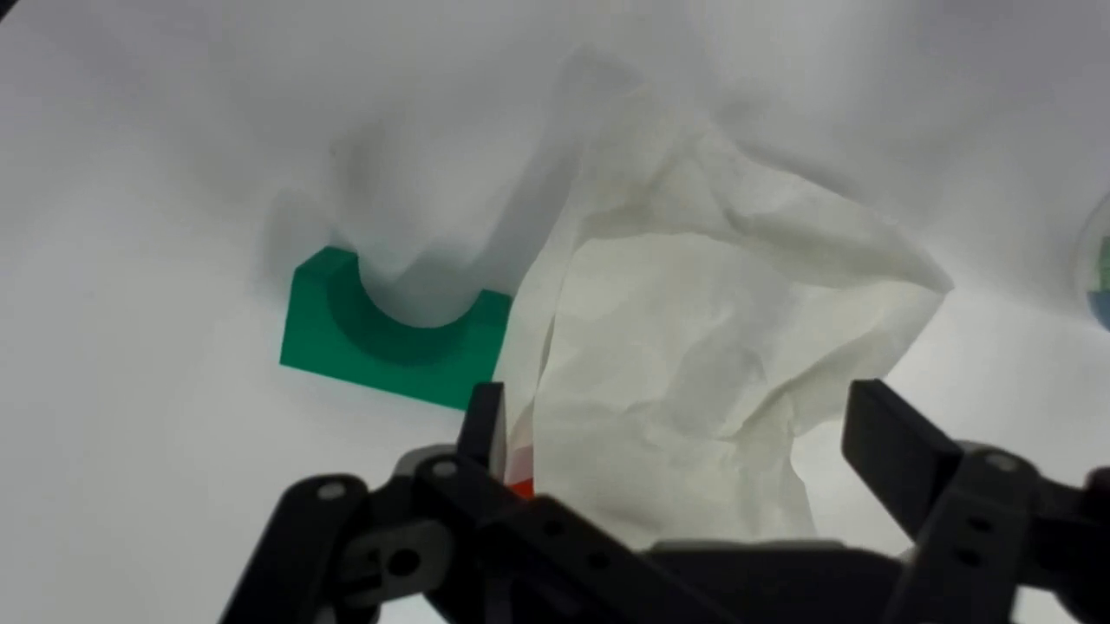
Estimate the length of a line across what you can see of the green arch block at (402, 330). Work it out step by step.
Actual span ~ 6.0 cm
Edge pixels: (290, 301), (498, 355)
Apparent span = sqrt((498 - 290)**2 + (355 - 301)**2) = 215 px
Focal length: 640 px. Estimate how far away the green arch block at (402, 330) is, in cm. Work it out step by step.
Depth = focal length * actual span / apparent span = 640 * 6.0 / 215 = 17.9 cm
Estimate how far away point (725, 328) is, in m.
0.198
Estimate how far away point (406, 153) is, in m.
0.194
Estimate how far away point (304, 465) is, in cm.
23.1
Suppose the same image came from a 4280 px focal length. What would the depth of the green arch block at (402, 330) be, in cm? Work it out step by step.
Depth = focal length * actual span / apparent span = 4280 * 6.0 / 215 = 119.4 cm
